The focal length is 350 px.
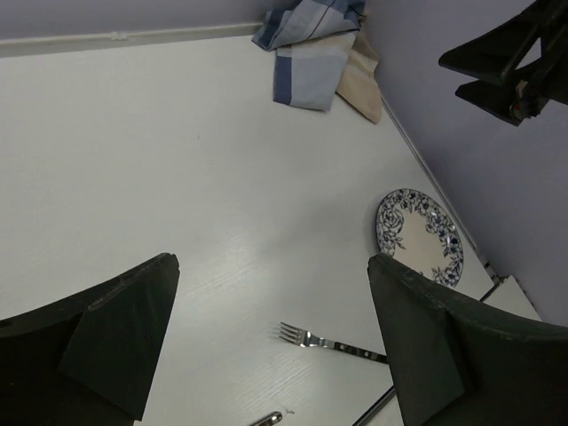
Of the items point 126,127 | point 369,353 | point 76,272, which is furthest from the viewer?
point 369,353

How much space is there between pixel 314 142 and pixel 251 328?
362mm

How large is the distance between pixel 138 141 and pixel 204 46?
0.25 metres

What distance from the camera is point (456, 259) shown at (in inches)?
27.36

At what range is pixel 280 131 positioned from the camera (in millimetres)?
635

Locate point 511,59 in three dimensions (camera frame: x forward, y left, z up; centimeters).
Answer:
(32.8, -21.5, 15.1)

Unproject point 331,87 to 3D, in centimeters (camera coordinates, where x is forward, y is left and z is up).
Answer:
(71.1, -9.2, 26.8)

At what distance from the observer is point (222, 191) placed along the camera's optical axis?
53.9 centimetres

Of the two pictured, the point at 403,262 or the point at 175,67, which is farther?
the point at 403,262

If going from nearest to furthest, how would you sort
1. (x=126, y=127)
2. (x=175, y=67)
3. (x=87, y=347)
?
(x=87, y=347)
(x=126, y=127)
(x=175, y=67)

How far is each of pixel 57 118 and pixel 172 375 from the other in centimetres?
38.1

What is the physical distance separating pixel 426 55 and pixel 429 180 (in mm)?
268

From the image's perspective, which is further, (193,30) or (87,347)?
(193,30)

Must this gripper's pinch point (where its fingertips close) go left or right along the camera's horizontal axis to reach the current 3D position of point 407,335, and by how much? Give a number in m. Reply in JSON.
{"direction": "right", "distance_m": 0.042}

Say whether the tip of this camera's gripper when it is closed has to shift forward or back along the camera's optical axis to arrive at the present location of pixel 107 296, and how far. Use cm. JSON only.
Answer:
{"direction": "back", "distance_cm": 5.6}

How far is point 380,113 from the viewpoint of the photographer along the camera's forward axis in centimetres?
77.4

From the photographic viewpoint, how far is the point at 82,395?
80 mm

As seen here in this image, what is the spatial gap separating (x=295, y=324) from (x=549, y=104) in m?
0.58

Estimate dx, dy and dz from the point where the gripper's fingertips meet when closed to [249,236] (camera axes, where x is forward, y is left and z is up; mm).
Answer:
(383, 50, -12)

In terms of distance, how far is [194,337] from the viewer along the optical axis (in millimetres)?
452

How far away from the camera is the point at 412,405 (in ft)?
0.33

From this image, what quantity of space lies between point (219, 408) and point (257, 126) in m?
0.44

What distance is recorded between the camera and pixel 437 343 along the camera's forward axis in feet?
0.27

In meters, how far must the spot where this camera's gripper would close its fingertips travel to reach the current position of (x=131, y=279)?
0.06

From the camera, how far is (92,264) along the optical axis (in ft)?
1.40

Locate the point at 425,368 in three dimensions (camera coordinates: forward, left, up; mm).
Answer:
(90, -36, -39)

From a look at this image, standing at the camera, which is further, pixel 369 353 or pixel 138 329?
pixel 369 353
